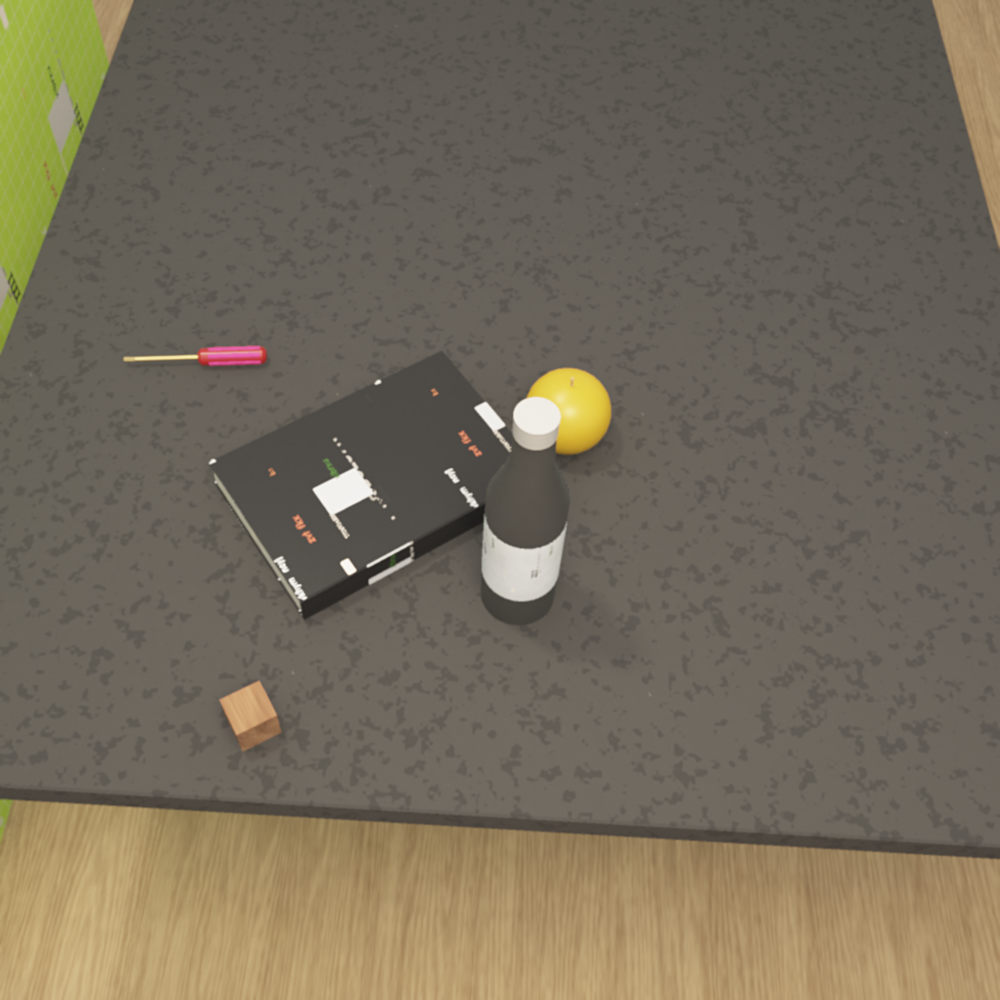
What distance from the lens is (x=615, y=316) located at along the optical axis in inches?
44.20

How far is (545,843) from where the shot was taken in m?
1.491

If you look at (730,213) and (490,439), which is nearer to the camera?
(490,439)

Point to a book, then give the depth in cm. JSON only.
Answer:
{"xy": [366, 481], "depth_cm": 96.9}

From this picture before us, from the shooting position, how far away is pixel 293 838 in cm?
148.1

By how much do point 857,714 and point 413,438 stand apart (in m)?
0.420

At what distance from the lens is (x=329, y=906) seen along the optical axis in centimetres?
143.6

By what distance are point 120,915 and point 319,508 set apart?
0.749m

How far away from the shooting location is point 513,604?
35.64 inches

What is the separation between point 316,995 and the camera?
1.379 metres

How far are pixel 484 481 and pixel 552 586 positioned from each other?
11.8cm

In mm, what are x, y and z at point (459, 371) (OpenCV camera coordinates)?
(-36, -113, 1039)

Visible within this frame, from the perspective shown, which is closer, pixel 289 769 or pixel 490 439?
pixel 289 769

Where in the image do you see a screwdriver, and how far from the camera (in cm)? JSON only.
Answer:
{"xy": [218, 356], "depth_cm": 105.5}

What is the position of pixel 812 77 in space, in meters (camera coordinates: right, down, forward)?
(0.357, -0.482, 1.342)

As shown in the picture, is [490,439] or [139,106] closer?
[490,439]

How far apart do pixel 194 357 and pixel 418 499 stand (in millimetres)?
264

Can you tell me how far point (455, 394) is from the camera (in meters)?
1.024

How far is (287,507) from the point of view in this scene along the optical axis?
3.121 ft
